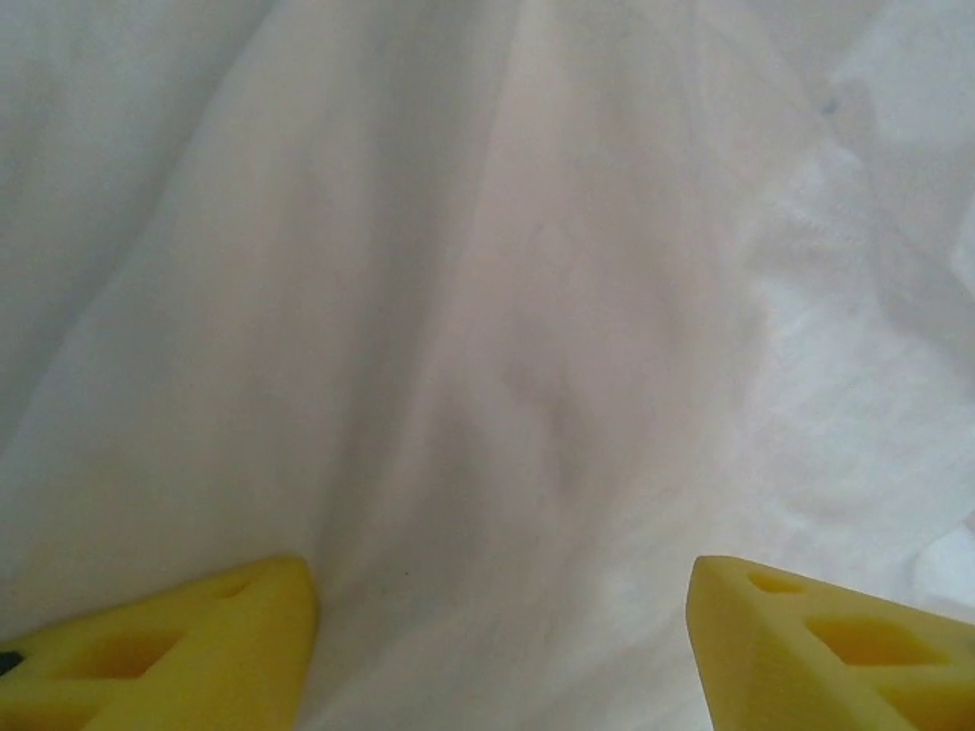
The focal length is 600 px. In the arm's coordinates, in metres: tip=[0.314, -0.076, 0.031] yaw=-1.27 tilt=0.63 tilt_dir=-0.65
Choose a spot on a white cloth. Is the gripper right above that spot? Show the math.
White cloth: at (495, 308)
Going straight down, the gripper lands at: (459, 557)
Error right in the image ≈ 0.008 m
Error up in the image ≈ 0.044 m
Image right, in the arm's axes = (cos(yaw), sin(yaw)) = (cos(-1.27), sin(-1.27)) = (0.296, -0.955)
Image up, in the arm's axes = (-sin(yaw), cos(yaw)) = (0.955, 0.296)
Move = error right · image right + error up · image up = 0.008 · (0.296, -0.955) + 0.044 · (0.955, 0.296) = (0.044, 0.005) m
Goal = tip + move = (0.314, -0.076) + (0.044, 0.005) = (0.358, -0.071) m
Distance to move = √(0.044² + 0.005²) = 0.044 m
Lined up (within 0.02 m)? 0.044 ≥ 0.02, so no
